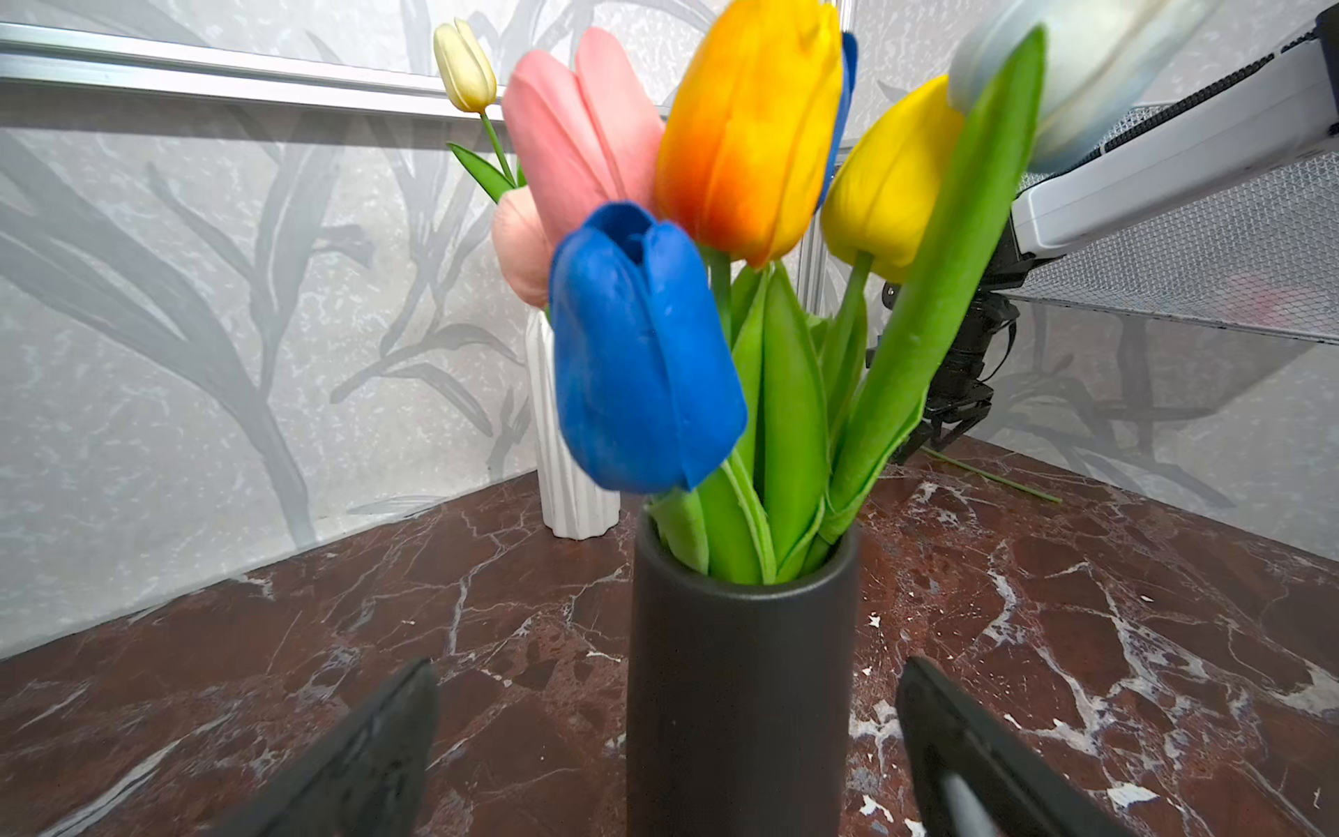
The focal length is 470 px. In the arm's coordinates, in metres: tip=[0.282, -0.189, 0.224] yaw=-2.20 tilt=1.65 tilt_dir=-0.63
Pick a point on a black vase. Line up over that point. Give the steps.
Black vase: at (741, 655)
Going straight down, the gripper lands at: (663, 688)
Offset right in the picture ≈ 0.021 m
Offset up in the picture ≈ 0.026 m
Picture right, in the arm's axes = (cos(yaw), sin(yaw)) = (cos(-2.20), sin(-2.20)) = (-0.589, -0.808)
Picture up, in the arm's axes = (-sin(yaw), cos(yaw)) = (0.808, -0.589)
Move = offset right × picture right + offset up × picture up = 0.021 × (-0.589, -0.808) + 0.026 × (0.808, -0.589) = (0.009, -0.032) m
Goal = tip + move = (0.282, -0.189) + (0.009, -0.032) = (0.291, -0.221) m
Distance to move = √(0.009² + (-0.032)²) = 0.033 m
Lined up before moving (within 0.02 m)? 0.033 ≥ 0.02, so no
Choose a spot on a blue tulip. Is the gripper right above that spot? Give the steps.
Blue tulip: at (653, 413)
Going straight down, the gripper lands at: (663, 688)
Offset right in the picture ≈ 0.000 m
Offset up in the picture ≈ -0.003 m
Picture right, in the arm's axes = (cos(yaw), sin(yaw)) = (cos(-2.20), sin(-2.20)) = (-0.589, -0.808)
Picture up, in the arm's axes = (-sin(yaw), cos(yaw)) = (0.808, -0.589)
Move = offset right × picture right + offset up × picture up = 0.000 × (-0.589, -0.808) + (-0.003) × (0.808, -0.589) = (-0.002, 0.002) m
Goal = tip + move = (0.282, -0.189) + (-0.002, 0.002) = (0.280, -0.187) m
Distance to move = √((-0.002)² + 0.002²) = 0.003 m
Lined up (within 0.02 m)? 0.003 < 0.02, so yes
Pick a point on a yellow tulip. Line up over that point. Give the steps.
Yellow tulip: at (890, 178)
Going straight down, the gripper lands at: (663, 688)
Offset right in the picture ≈ 0.058 m
Offset up in the picture ≈ 0.060 m
Picture right, in the arm's axes = (cos(yaw), sin(yaw)) = (cos(-2.20), sin(-2.20)) = (-0.589, -0.808)
Picture up, in the arm's axes = (-sin(yaw), cos(yaw)) = (0.808, -0.589)
Move = offset right × picture right + offset up × picture up = 0.058 × (-0.589, -0.808) + 0.060 × (0.808, -0.589) = (0.014, -0.082) m
Goal = tip + move = (0.282, -0.189) + (0.014, -0.082) = (0.296, -0.271) m
Distance to move = √(0.014² + (-0.082)²) = 0.083 m
Lined up before moving (within 0.02 m)? 0.083 ≥ 0.02, so no
